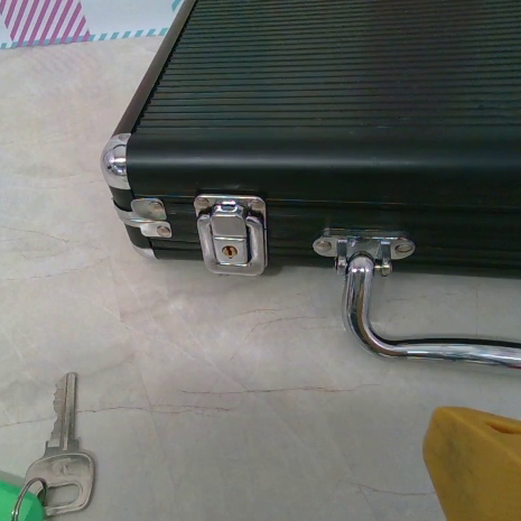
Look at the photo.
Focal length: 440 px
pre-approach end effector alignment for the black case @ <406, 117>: right 70 millimetres, up 53 millimetres
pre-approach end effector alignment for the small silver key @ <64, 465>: left 50 millimetres, down 61 millimetres
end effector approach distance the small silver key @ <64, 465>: 43 millimetres
